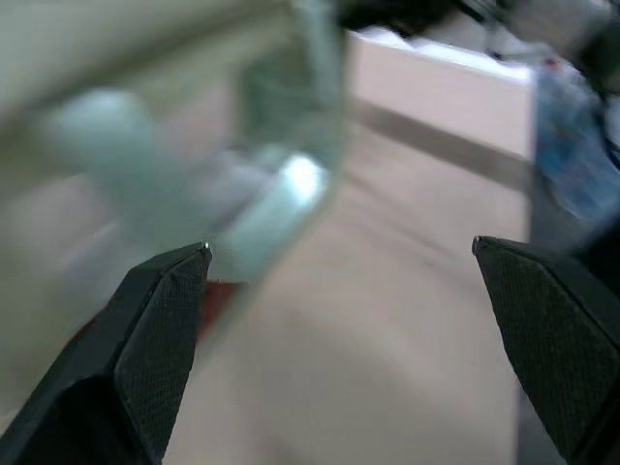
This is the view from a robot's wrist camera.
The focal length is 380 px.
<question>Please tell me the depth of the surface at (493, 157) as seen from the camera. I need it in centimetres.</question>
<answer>38.8</answer>
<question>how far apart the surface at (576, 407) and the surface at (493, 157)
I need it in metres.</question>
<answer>0.368</answer>
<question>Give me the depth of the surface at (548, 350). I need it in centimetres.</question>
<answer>7.2</answer>
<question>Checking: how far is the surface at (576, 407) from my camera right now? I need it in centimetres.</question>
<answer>6.4</answer>
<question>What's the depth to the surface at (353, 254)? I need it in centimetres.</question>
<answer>26.7</answer>
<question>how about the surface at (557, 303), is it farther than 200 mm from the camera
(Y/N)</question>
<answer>N.</answer>
